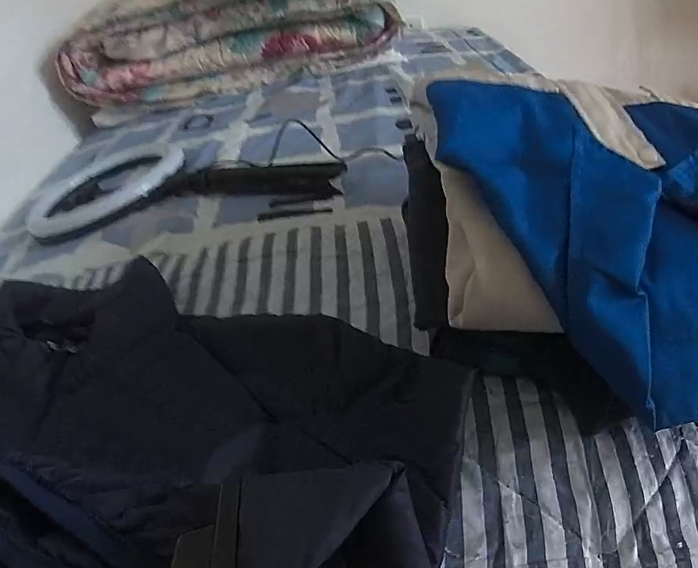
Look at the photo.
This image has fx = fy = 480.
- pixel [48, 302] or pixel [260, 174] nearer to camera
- pixel [48, 302]
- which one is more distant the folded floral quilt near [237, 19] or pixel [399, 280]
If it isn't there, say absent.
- the folded floral quilt near [237, 19]
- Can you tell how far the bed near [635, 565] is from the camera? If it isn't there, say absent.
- 0.181m
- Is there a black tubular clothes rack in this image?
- no
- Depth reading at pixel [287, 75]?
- 0.911m
